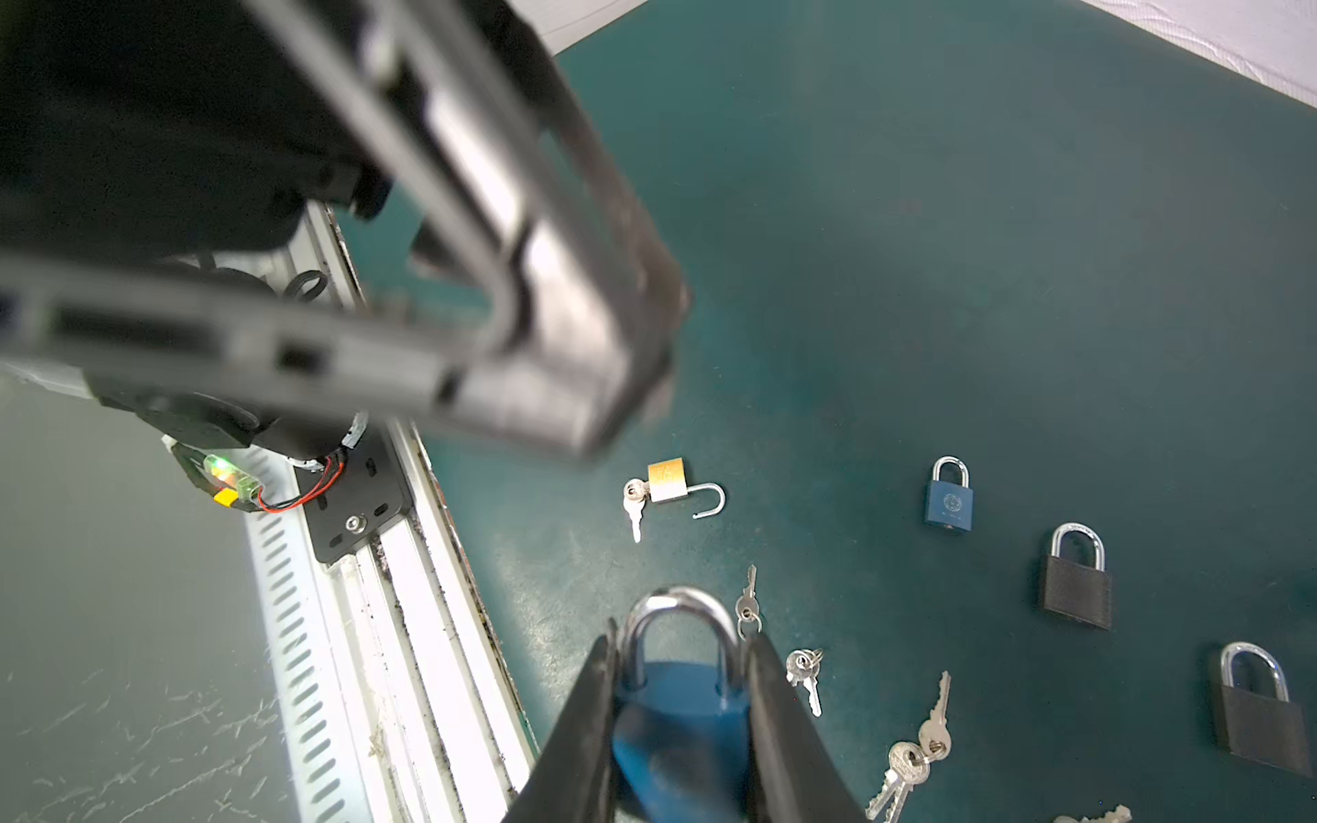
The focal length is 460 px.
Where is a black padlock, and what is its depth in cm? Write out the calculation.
Location: (1077, 587)
Opposite edges: (1076, 522), (1076, 621)
Size in pixels = 621 − 522 = 99 px
Real size ≈ 5.4 cm
Depth = focal length × real size ÷ size in pixels = 460 × 5.4 ÷ 99 = 25.1 cm
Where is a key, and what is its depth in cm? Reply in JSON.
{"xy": [633, 492], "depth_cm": 31.9}
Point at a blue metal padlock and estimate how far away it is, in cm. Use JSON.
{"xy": [683, 704], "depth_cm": 7.7}
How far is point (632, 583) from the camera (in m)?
0.30
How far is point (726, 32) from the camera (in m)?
0.51
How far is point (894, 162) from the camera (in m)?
0.40
